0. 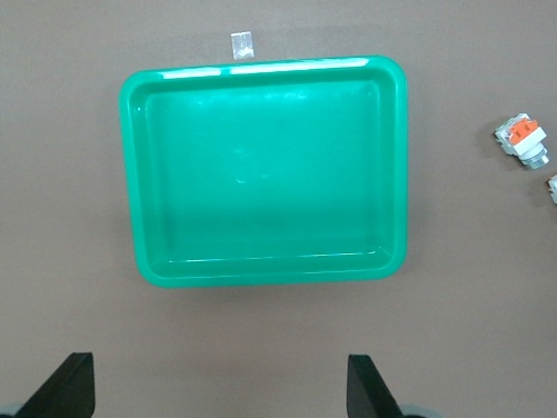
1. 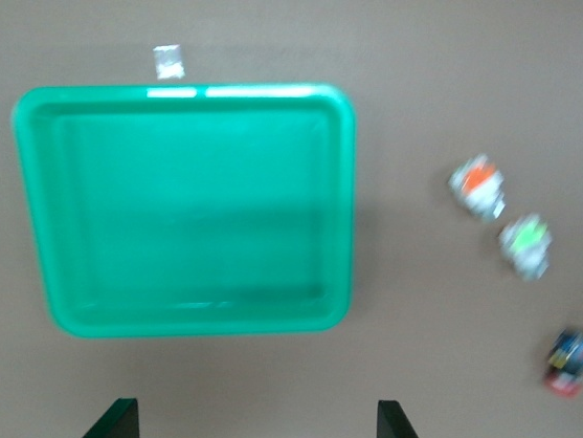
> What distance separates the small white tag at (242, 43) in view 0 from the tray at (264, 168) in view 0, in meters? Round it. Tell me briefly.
About 0.15 m, straight-line.
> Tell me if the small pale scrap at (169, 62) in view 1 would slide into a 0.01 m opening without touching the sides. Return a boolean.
false
